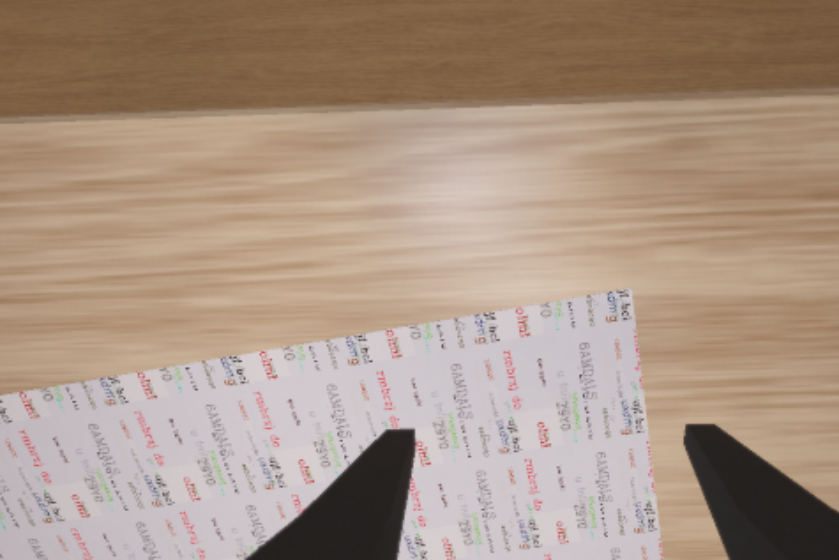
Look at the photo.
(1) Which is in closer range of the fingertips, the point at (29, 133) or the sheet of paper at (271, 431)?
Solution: Closest is the sheet of paper at (271, 431).
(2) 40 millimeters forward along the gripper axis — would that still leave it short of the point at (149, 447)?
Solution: yes
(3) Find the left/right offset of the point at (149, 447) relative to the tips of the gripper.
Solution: That's 156 millimeters to the left.
